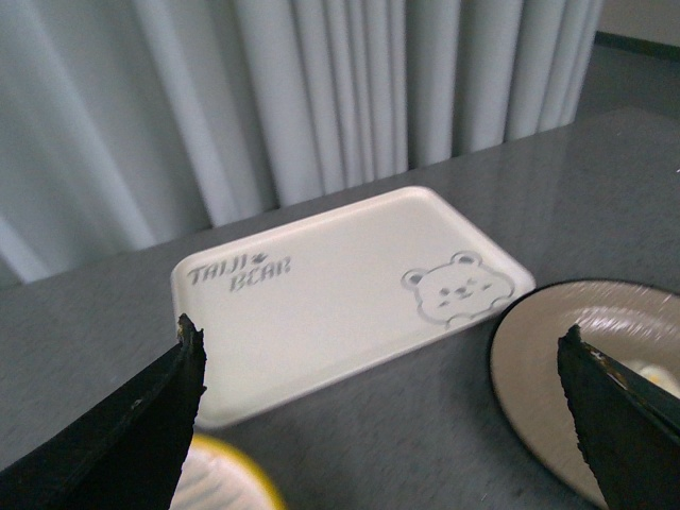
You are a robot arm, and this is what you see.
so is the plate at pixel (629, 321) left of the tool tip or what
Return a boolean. False
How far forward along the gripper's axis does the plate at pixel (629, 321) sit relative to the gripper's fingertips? 217 millimetres more.
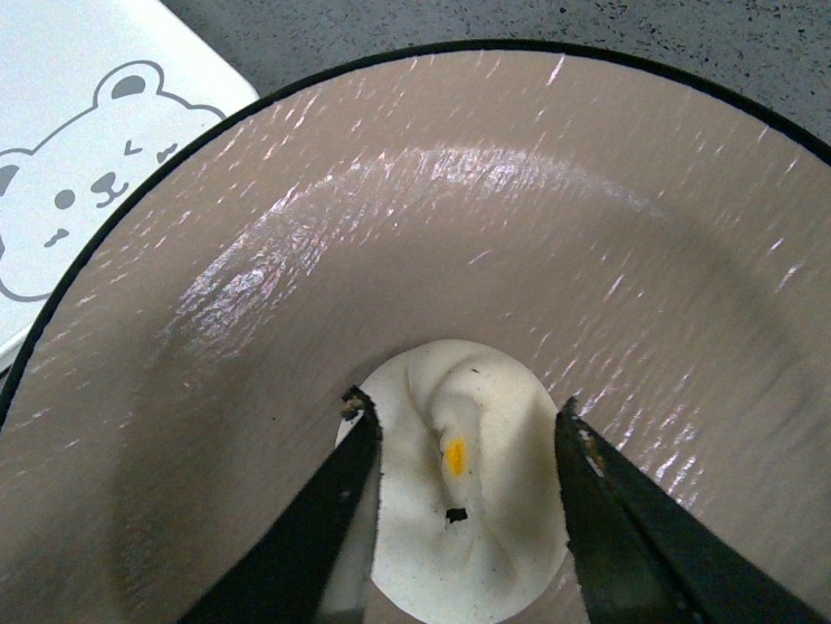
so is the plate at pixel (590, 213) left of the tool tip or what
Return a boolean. False
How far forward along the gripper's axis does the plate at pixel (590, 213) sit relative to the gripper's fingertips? 54 millimetres more.
